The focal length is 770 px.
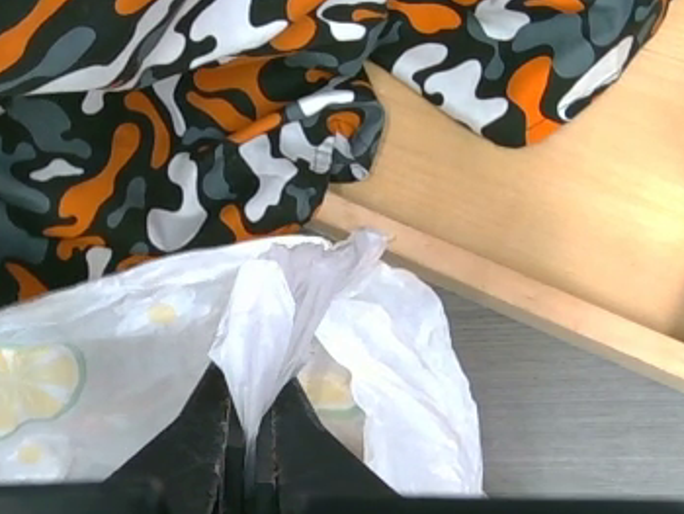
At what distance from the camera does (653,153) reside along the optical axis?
0.432 metres

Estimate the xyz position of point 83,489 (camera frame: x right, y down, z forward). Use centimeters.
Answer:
(-1.2, 1.1, 3.4)

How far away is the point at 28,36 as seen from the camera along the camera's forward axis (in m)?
0.207

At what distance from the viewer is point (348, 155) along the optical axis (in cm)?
44.5

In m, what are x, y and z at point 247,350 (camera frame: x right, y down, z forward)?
(-0.017, 0.016, 0.131)

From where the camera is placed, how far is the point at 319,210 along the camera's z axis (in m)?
0.401

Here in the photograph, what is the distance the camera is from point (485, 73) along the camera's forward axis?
431 millimetres

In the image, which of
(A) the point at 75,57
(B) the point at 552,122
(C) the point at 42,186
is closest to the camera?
(A) the point at 75,57

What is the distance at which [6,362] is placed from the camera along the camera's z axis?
295mm

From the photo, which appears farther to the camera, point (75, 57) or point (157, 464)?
point (75, 57)

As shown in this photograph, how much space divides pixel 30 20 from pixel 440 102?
0.273 meters

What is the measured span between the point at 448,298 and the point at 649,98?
153 mm

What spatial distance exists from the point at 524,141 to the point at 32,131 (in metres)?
0.256

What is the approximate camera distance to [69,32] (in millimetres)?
220

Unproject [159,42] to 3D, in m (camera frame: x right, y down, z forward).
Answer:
(-0.074, -0.086, 0.305)

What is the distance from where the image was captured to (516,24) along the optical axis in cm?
41.9

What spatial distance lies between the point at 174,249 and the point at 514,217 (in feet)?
0.617

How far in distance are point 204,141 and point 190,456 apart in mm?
334

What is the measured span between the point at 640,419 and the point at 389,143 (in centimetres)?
20.4

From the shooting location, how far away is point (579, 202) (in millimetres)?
433

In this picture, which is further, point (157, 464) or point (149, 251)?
point (149, 251)

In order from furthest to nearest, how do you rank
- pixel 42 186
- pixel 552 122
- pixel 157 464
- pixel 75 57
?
pixel 552 122 > pixel 42 186 > pixel 75 57 > pixel 157 464
